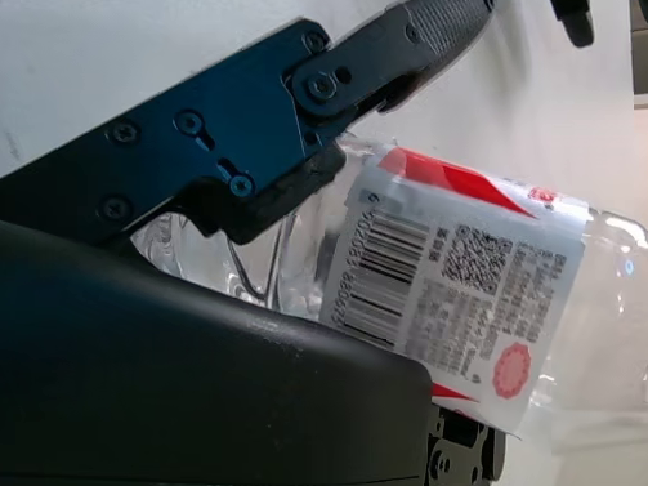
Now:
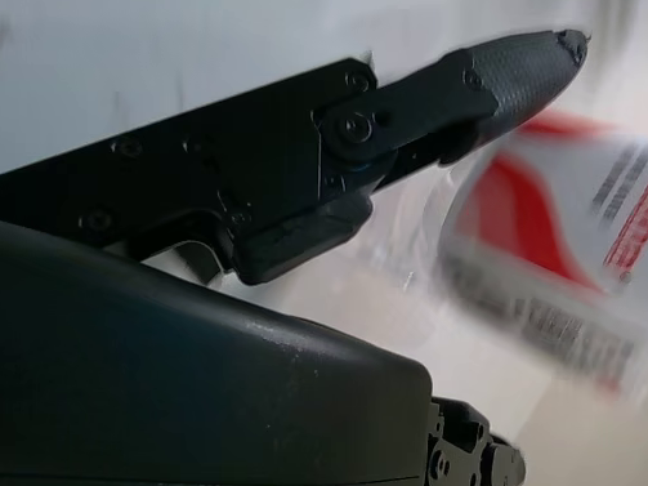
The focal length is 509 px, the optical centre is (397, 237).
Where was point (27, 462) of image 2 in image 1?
on the gripper
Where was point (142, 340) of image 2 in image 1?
on the gripper
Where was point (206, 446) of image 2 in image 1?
on the gripper
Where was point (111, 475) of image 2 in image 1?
on the gripper
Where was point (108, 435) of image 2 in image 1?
on the gripper
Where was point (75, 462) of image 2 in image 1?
on the gripper
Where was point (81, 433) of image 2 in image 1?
on the gripper
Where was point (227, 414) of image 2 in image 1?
on the gripper
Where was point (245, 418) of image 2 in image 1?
on the gripper
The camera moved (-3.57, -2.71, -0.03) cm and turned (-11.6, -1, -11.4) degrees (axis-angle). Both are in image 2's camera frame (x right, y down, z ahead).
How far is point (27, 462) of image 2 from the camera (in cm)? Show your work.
Same point in image 1: it moves with the camera, so can't triangulate
Estimated depth ≈ 4.7 cm
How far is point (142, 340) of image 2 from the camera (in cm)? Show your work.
Same point in image 1: it moves with the camera, so can't triangulate
Estimated depth ≈ 5.3 cm
